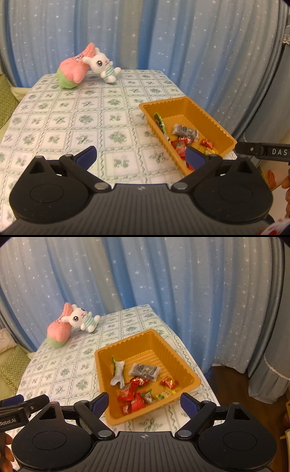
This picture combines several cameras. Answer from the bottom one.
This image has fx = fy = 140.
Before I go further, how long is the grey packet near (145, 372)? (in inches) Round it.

about 3 inches

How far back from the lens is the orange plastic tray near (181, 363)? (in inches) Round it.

about 12 inches

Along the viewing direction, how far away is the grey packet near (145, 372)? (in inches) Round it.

about 15 inches

